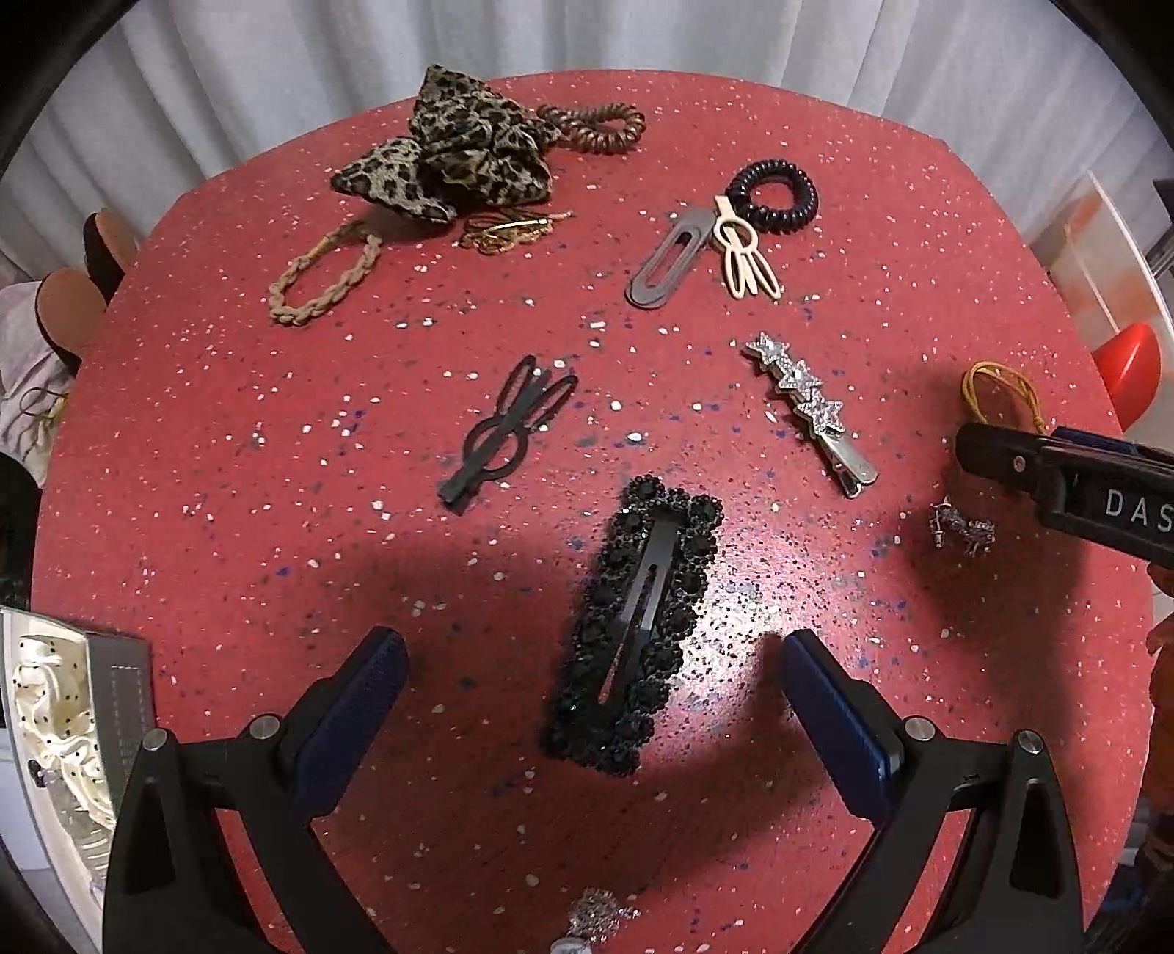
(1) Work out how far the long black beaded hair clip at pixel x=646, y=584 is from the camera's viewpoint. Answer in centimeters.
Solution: 11.6 cm
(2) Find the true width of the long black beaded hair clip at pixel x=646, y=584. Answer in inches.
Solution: 1.0 in
